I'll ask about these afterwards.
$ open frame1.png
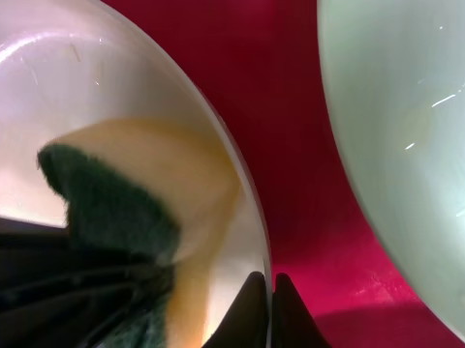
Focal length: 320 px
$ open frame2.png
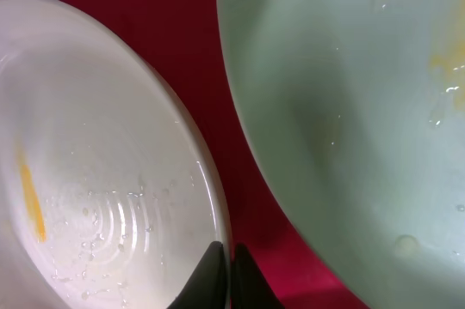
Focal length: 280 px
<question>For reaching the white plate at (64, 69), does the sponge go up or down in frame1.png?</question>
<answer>up</answer>
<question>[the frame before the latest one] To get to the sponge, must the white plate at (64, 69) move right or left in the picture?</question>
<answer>right</answer>
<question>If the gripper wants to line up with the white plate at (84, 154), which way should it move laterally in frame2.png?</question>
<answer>left</answer>
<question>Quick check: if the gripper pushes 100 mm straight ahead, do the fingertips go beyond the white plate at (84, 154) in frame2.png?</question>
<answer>yes</answer>
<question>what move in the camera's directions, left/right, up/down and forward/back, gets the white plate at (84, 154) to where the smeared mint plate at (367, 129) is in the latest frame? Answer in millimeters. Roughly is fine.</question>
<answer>right 109, up 8 and back 57</answer>
